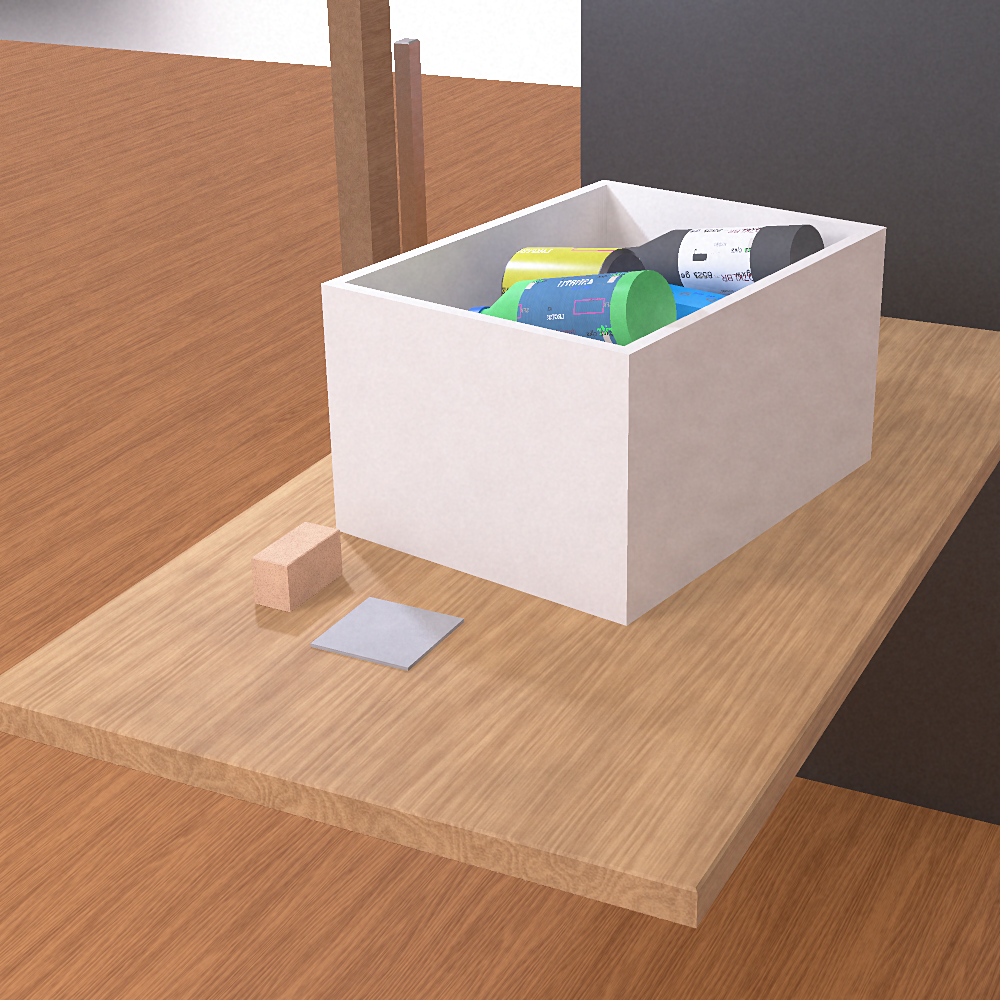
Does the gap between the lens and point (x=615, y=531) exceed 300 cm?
no
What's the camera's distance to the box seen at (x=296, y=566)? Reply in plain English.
Somewhere near 144 cm.
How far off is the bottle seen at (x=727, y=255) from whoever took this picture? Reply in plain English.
Looks like 161 cm.
